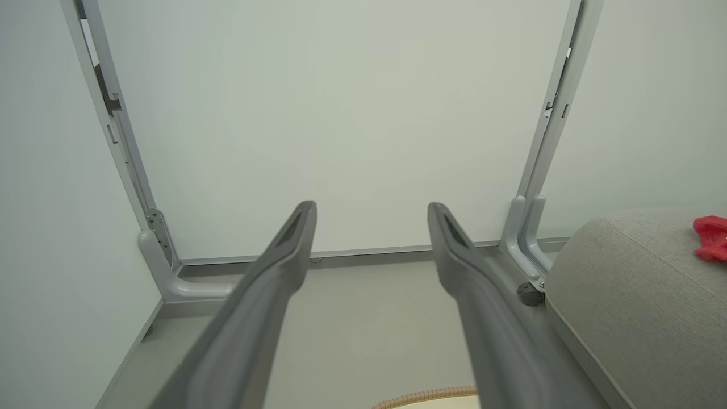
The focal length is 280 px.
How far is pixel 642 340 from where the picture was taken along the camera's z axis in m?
0.402

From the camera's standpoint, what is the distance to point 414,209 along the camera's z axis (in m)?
0.765

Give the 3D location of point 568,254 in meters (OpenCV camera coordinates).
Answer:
(0.423, 0.121, 0.569)

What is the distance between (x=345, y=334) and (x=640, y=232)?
613 millimetres

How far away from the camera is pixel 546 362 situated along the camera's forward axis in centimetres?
5.5

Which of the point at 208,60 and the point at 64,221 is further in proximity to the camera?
the point at 208,60

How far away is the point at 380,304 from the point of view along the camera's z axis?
0.727 meters

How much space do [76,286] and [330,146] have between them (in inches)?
19.78

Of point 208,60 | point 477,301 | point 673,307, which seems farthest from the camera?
point 208,60

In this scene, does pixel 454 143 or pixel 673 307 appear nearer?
pixel 673 307

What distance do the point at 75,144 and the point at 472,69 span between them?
73.9cm

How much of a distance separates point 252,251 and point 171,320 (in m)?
0.242

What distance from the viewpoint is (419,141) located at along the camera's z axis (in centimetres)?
67.7

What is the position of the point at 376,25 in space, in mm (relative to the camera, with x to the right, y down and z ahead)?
(24, -341, 552)

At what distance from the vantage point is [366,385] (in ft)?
1.806

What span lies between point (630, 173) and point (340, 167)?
87.0cm

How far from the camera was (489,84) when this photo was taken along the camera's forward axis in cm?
63.9

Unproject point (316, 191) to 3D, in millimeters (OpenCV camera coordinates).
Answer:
(-118, -12, 699)

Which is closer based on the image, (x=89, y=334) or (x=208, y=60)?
(x=89, y=334)

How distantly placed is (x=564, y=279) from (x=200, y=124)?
82.9cm

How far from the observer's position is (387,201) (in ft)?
2.433

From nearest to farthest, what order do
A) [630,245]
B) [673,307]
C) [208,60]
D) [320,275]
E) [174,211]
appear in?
[673,307] → [630,245] → [208,60] → [174,211] → [320,275]

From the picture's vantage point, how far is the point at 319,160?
0.662 metres
